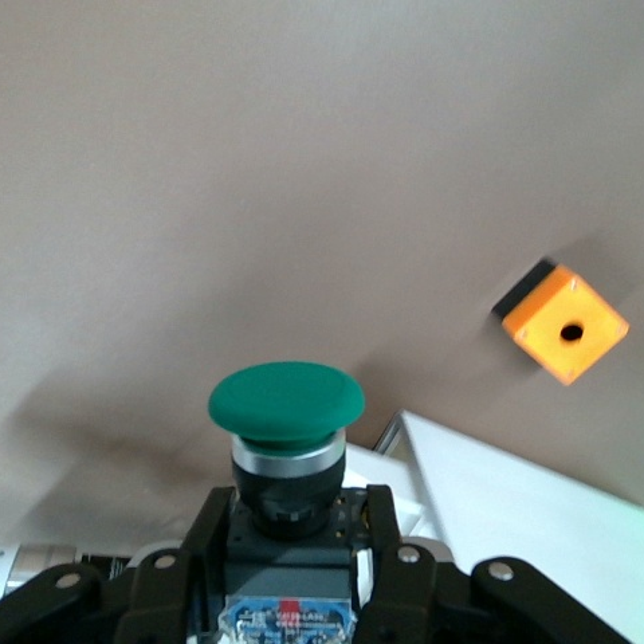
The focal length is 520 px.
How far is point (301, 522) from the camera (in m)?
0.125
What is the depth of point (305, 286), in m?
0.492
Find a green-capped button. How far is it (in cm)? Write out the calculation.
Location: (283, 405)
Endpoints: (208, 405), (364, 405)
Size in the image = 364 - 208 = 156 px
Real size ~ 3.8 cm
Distance from the camera = focal length * real size / size in the image = 520 * 3.8 / 156 = 12.7 cm
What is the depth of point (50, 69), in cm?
40.9
